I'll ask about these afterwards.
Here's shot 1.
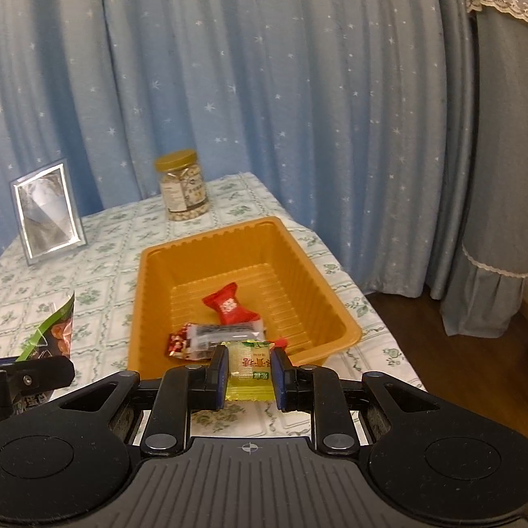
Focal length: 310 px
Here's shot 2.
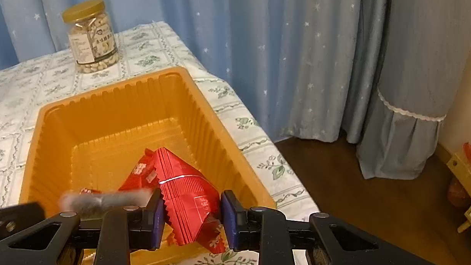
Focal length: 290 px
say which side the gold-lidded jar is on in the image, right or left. left
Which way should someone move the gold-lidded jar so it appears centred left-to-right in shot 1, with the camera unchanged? right
